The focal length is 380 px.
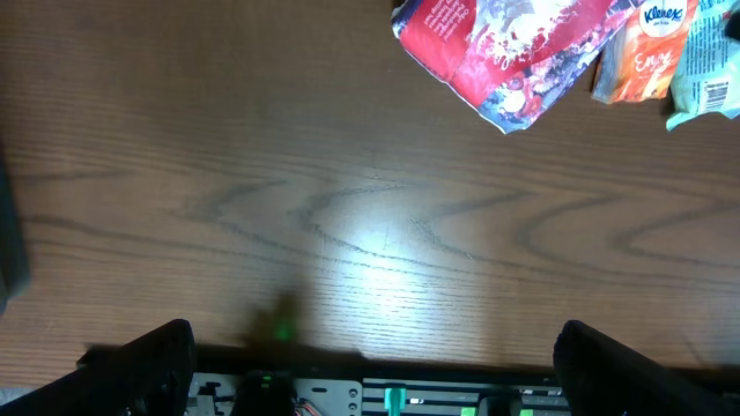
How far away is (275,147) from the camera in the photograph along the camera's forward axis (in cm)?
33.3

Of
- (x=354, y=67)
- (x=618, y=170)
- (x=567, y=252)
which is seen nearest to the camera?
(x=354, y=67)

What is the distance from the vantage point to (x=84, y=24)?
0.30m

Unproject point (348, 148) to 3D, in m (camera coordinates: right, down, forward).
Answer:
(-0.021, -0.053, 0.332)

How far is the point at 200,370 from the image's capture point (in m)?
0.39

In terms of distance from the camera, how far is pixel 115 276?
380 mm

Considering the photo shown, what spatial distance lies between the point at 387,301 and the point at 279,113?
210 mm

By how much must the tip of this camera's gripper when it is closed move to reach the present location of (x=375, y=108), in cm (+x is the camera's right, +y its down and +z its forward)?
(0.3, -12.0, 22.5)

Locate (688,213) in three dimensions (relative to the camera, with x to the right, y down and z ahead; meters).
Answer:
(0.296, 0.004, 0.348)

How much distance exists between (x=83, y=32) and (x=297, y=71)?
0.18 metres

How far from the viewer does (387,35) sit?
301 millimetres

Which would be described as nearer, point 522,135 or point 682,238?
point 522,135

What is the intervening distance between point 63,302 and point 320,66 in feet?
1.20

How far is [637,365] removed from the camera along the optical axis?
6.8 centimetres

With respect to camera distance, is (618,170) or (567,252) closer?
(618,170)

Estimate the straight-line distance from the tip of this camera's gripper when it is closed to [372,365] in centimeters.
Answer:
34.6

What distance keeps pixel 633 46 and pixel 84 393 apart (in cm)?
34.1

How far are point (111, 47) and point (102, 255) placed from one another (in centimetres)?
19.9

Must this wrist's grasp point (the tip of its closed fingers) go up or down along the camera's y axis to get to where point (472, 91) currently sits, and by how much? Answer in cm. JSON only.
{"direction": "up", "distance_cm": 11.7}

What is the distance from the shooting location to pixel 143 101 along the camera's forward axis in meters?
0.32

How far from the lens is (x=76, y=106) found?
1.059 feet

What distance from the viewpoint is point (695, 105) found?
0.29 meters

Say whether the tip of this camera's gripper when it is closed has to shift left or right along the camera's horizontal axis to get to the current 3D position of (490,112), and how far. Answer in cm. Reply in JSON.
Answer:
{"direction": "right", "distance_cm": 8.6}

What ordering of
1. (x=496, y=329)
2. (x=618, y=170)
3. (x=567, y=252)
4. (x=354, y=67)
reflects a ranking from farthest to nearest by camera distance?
(x=496, y=329)
(x=567, y=252)
(x=618, y=170)
(x=354, y=67)

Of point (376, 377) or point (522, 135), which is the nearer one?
point (522, 135)

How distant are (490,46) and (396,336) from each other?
29.2cm

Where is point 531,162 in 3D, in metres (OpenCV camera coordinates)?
(0.142, -0.042, 0.334)
